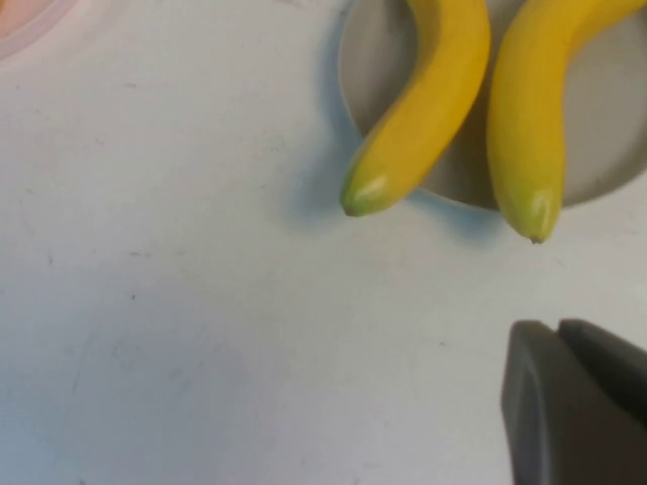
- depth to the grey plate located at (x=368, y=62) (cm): 36.7
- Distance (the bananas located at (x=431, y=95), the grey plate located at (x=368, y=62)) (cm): 8.8
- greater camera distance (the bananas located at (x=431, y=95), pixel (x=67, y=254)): pixel (x=67, y=254)
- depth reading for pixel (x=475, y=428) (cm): 28.9
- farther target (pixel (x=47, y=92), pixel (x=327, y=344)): pixel (x=47, y=92)
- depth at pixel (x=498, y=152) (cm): 28.2
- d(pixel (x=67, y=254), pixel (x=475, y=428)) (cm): 23.4
